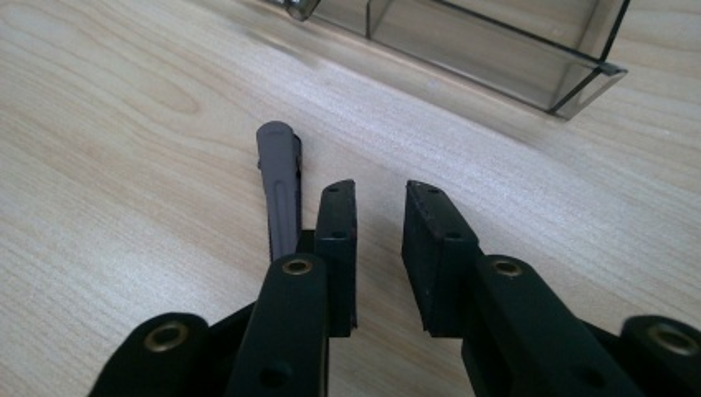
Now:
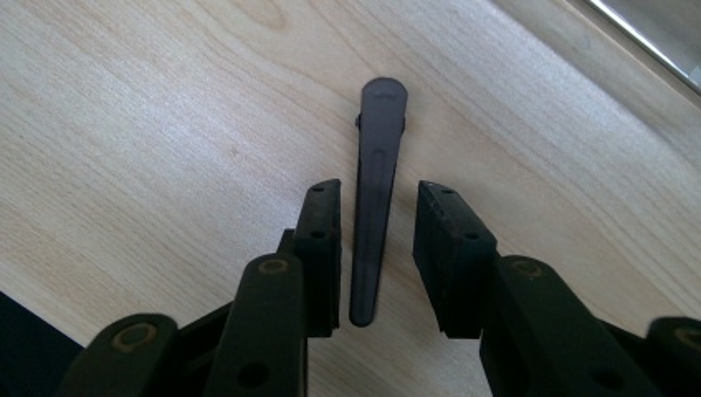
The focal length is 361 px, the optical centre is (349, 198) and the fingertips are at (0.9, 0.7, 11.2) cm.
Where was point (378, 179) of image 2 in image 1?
[283, 208]
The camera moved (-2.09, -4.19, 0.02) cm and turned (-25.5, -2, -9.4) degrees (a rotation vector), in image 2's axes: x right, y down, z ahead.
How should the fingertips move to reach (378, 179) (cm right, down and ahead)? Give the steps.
Same point in image 1: (283, 208)
Lens distortion: small
Without the rotation = (283, 208) rotated by (25.5, 2, 9.4) degrees = (304, 28)
Parallax in y = 28 - 179 = -151 px
Pixels from centre = 28 - 198 = -170 px
Depth = (focal length · move down - pixels from centre · move ahead) / parallax = (361 · (-4.19) - (-170) · 0.02) / (-151) = (-1512.59 - (-3.4)) / (-151) = -1509.19 / (-151) = 10.0 cm
Right of the camera = (x - centre x) · depth / focal length = (378 - 349) · 10.0 / 361 = 0.8 cm
Down from the camera = (y - centre y) · depth / focal length = (179 - 198) · 10.0 / 361 = -0.5 cm
From the fingertips = (right, down, depth) - fingertips = (0.8, -0.5, 10.0) - (0.9, 0.7, 11.2) = (-0.1, -1.2, -1.2) cm
Between the fingers? maybe
